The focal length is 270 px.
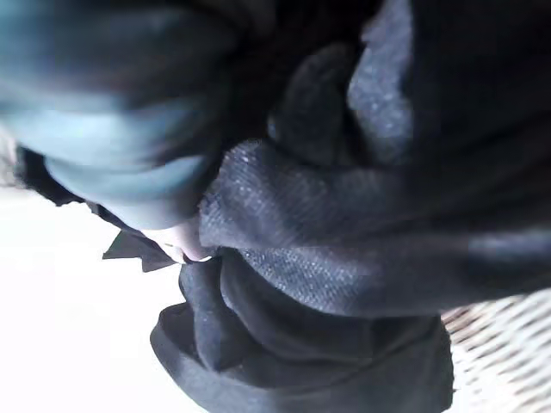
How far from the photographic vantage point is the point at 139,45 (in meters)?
0.051

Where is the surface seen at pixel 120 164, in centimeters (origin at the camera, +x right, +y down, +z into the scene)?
(-3.5, -1.4, 6.8)

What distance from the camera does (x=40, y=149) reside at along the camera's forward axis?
6.6cm

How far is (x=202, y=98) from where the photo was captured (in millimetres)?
64

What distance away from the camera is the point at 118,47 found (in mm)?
49

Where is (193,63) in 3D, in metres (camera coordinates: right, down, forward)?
(-0.017, -0.038, 0.067)

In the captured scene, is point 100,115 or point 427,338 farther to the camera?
point 427,338

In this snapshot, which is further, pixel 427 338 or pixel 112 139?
pixel 427 338

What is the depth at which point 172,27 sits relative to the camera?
0.192 feet

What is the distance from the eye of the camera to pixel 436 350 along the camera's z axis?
4.76 inches

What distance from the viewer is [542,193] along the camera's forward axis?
7.3 centimetres

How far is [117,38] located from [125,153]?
0.076 ft

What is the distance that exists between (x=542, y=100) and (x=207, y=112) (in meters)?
0.085

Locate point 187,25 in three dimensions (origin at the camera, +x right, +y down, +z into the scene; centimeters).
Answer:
(-1.7, -4.5, 6.3)

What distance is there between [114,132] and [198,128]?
18 mm

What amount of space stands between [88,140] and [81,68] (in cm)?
1.8

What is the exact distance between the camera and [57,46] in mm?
49

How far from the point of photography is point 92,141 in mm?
62
